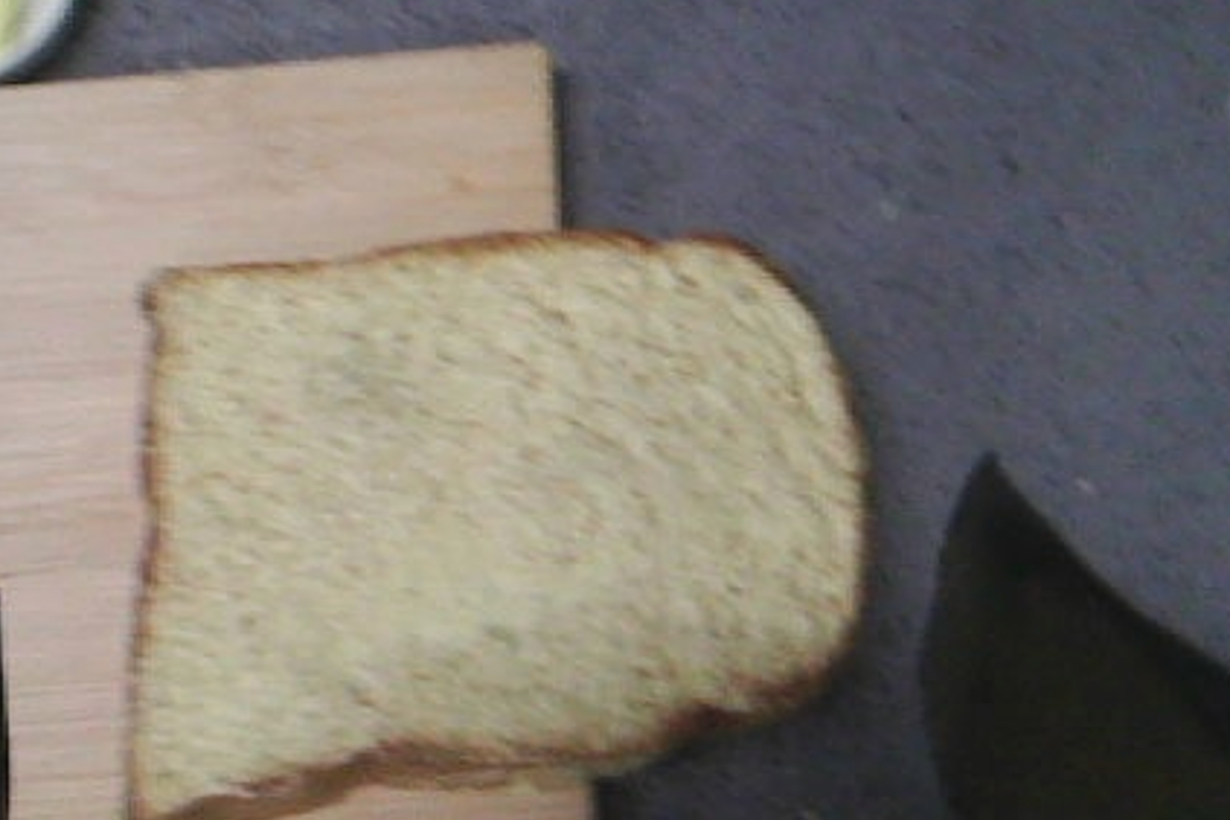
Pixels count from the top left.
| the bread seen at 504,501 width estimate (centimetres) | 14.1 |
